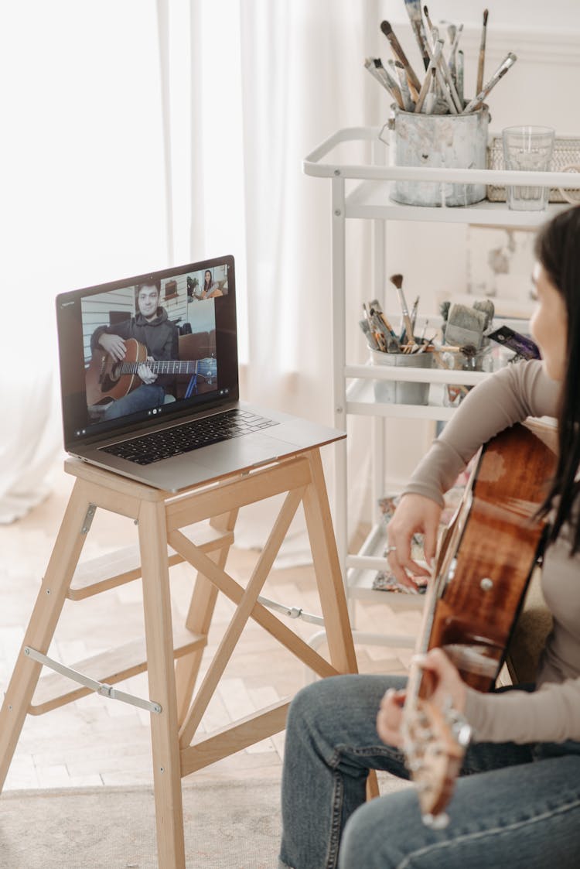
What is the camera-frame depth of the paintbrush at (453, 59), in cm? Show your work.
Edge pixels: (460, 25), (455, 86)
Actual span parallel to the image plane ≈ 10.4 cm
Apparent span = √((460 - 455)² + (86 - 25)²) = 61 px
Focal length ≈ 1850 px
Distance from the camera = focal length · actual span / apparent span = 1850 · 10.4 / 61 = 315.4 cm
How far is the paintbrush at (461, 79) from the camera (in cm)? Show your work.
Edge pixels: (462, 50), (463, 109)
Actual span parallel to the image plane ≈ 9.9 cm
Apparent span = √((463 - 462)² + (109 - 50)²) = 59 px
Distance from the camera = focal length · actual span / apparent span = 1850 · 9.9 / 59 = 310.4 cm
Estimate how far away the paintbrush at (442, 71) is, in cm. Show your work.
Edge pixels: (436, 39), (458, 114)
Actual span parallel to the image plane ≈ 13.1 cm
Apparent span = √((458 - 436)² + (114 - 39)²) = 78 px
Distance from the camera = focal length · actual span / apparent span = 1850 · 13.1 / 78 = 310.7 cm
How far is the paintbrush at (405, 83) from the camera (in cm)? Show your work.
Edge pixels: (399, 62), (410, 111)
Actual span parallel to the image plane ≈ 8.6 cm
Apparent span = √((410 - 399)² + (111 - 62)²) = 50 px
Distance from the camera = focal length · actual span / apparent span = 1850 · 8.6 / 50 = 318.2 cm
